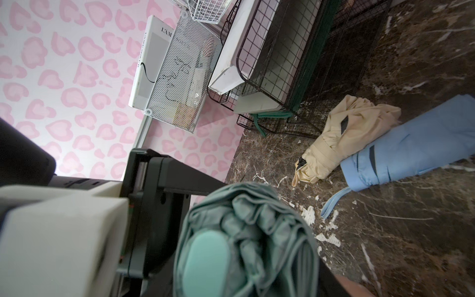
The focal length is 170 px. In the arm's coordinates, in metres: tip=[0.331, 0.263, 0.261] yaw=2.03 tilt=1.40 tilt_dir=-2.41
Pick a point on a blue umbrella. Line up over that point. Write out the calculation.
Blue umbrella: pixel (411, 143)
Going straight down, the gripper lands at: (426, 288)
Offset right in the image ≈ 0.082 m (measured in the arm's xy plane; from this camera angle, the point appears left of the landing spot)
Offset up in the image ≈ 0.122 m
Image right, in the arm's axes = (cos(yaw), sin(yaw)) = (cos(2.03), sin(2.03)) = (-0.443, 0.896)
Image up, in the arm's axes = (-sin(yaw), cos(yaw)) = (-0.896, -0.443)
Move = offset right * image right + offset up * image up = 0.082 * (-0.443, 0.896) + 0.122 * (-0.896, -0.443) = (-0.146, 0.019) m
Target = tip + move = (0.331, 0.263) + (-0.146, 0.019) = (0.185, 0.282) m
Length of the move = sqrt((-0.146)^2 + 0.019^2) = 0.147 m
Lined up before the move (within 0.02 m)? 0.147 >= 0.02, so no
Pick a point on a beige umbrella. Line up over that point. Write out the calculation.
Beige umbrella: pixel (341, 138)
Going straight down, the gripper lands at: (426, 288)
Offset right in the image ≈ 0.026 m (measured in the arm's xy plane; from this camera angle, the point appears left of the landing spot)
Offset up in the image ≈ 0.167 m
Image right, in the arm's axes = (cos(yaw), sin(yaw)) = (cos(2.03), sin(2.03)) = (-0.443, 0.896)
Image up, in the arm's axes = (-sin(yaw), cos(yaw)) = (-0.896, -0.443)
Move = offset right * image right + offset up * image up = 0.026 * (-0.443, 0.896) + 0.167 * (-0.896, -0.443) = (-0.161, -0.051) m
Target = tip + move = (0.331, 0.263) + (-0.161, -0.051) = (0.170, 0.212) m
Length of the move = sqrt((-0.161)^2 + (-0.051)^2) = 0.169 m
Lined up before the move (within 0.02 m)? 0.169 >= 0.02, so no
